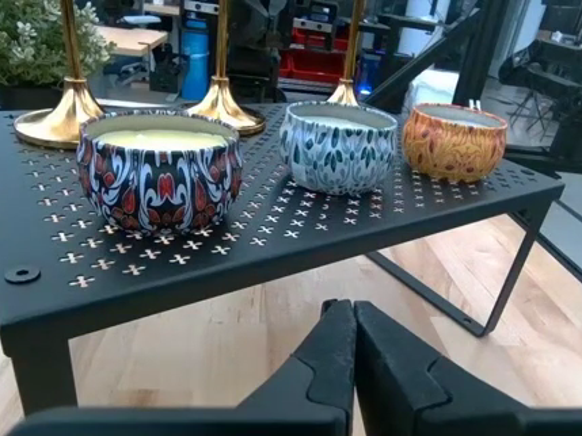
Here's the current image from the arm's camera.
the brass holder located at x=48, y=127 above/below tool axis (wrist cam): Up by 3.6 cm.
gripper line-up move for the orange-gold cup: Right by 6.6 cm, then up by 3.2 cm.
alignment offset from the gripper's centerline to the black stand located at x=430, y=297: Right by 9.4 cm, then down by 12.3 cm.
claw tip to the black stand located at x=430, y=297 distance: 30.6 cm.
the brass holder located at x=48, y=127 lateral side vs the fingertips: Left.
